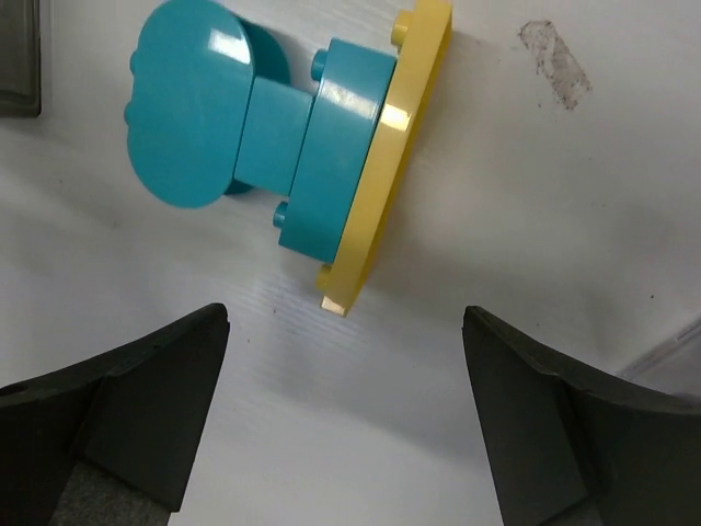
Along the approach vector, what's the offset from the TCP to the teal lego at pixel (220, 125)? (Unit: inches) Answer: The fingertips would draw even with the teal lego at pixel (220, 125) after a forward move of 1.3 in.
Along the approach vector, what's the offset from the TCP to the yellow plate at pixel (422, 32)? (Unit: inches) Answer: The fingertips would draw even with the yellow plate at pixel (422, 32) after a forward move of 1.5 in.
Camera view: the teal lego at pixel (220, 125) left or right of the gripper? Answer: In this image, the teal lego at pixel (220, 125) sits on the gripper's left.
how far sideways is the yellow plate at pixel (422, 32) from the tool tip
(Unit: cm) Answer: The left/right displacement of the yellow plate at pixel (422, 32) relative to the tool tip is 2.2 cm right.
